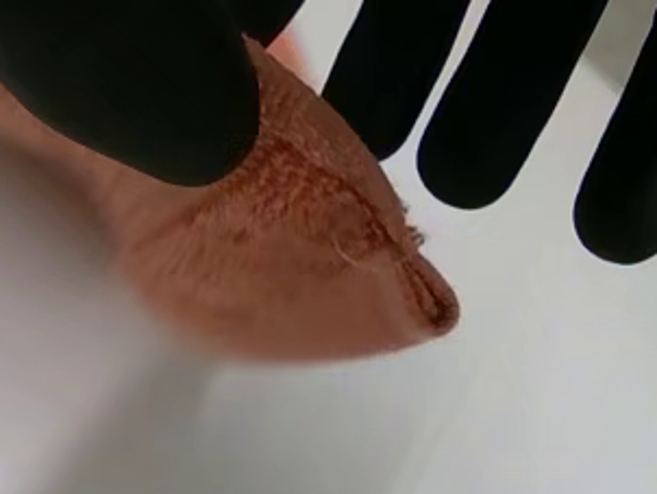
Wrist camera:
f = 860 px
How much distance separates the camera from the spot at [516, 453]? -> 41.2 centimetres
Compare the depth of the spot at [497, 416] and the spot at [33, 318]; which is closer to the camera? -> The spot at [33, 318]
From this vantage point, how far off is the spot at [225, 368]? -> 35.1 centimetres
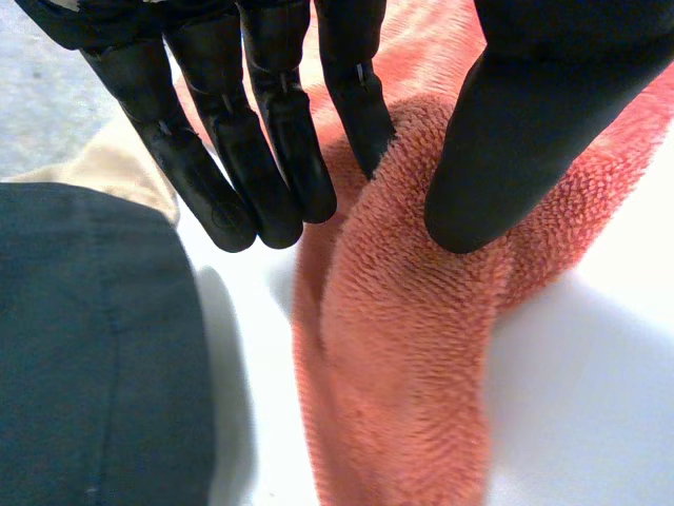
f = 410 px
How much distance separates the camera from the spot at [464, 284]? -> 12.0 centimetres
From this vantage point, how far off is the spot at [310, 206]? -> 13.0 centimetres
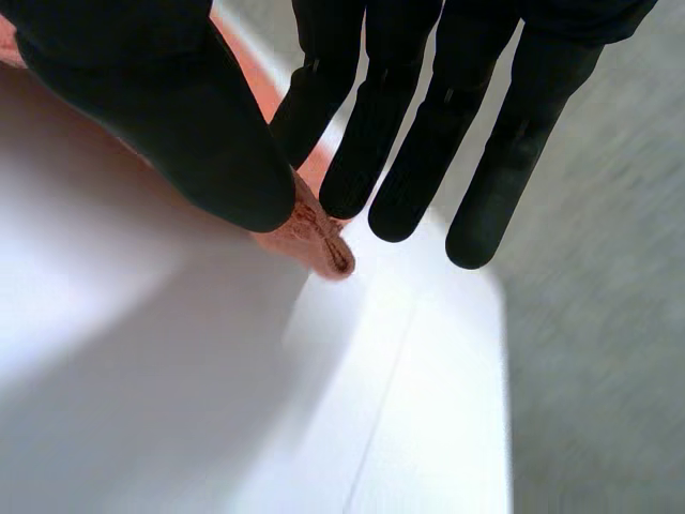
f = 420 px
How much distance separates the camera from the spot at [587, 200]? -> 54.7 centimetres
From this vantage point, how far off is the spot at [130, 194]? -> 23.6 centimetres
